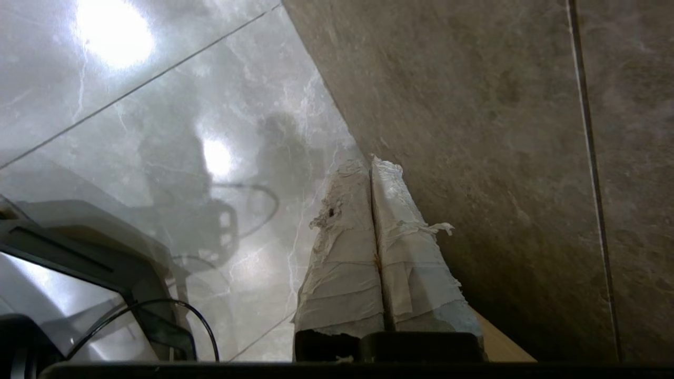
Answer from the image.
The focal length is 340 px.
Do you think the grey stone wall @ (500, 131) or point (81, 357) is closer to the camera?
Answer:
The grey stone wall @ (500, 131)
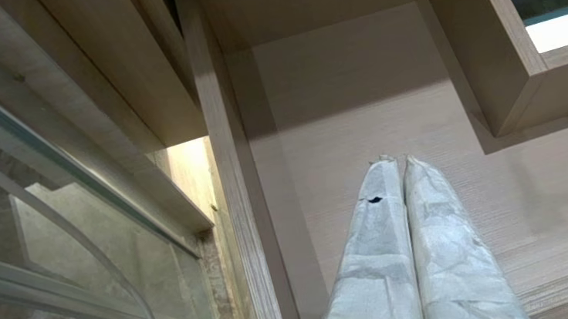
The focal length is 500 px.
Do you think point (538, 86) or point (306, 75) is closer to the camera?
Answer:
Point (538, 86)
